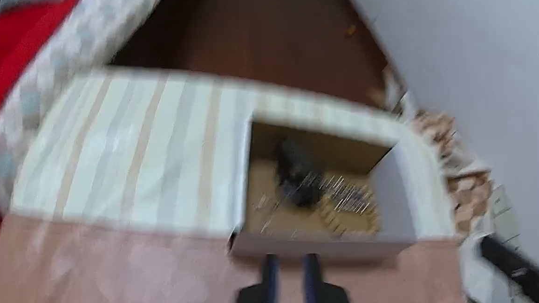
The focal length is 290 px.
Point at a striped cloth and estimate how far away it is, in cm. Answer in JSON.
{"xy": [132, 147], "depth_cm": 28.7}
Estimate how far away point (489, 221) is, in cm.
74.1
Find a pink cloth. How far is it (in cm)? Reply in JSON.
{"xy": [72, 290], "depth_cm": 19.7}
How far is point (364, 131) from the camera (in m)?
0.409
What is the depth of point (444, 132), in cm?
73.3
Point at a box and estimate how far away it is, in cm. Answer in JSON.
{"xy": [277, 240], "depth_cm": 22.7}
